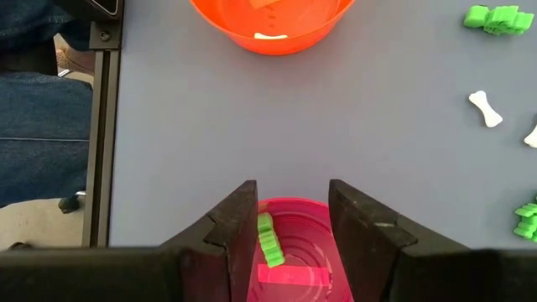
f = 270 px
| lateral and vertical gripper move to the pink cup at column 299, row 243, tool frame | Right 1.1 centimetres, then down 7.1 centimetres |
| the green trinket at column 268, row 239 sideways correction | Left 1.0 centimetres |
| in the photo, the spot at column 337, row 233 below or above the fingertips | Below |
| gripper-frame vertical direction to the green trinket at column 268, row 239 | Down |
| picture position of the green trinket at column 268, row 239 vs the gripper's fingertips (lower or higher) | Lower |
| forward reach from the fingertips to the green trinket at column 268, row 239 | 4.7 centimetres |
